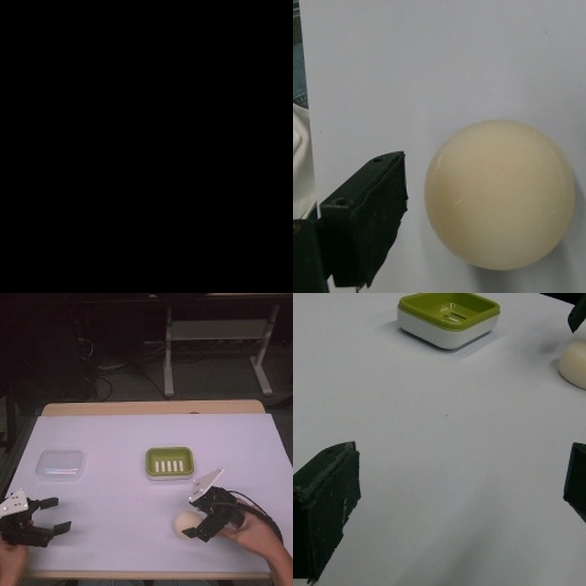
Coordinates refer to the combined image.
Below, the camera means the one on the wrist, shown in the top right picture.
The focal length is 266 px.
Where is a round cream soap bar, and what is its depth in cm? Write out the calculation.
Pixel: (500, 193)
Edge pixels: (500, 120), (500, 270)
Apparent size = 270 - 120 = 150 px
Real size ≈ 6.5 cm
Distance from the camera = focal length × real size / apparent size = 266 × 6.5 / 150 = 11.5 cm
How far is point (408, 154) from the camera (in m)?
0.16
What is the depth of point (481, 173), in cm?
11.2
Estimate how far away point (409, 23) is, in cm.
18.4
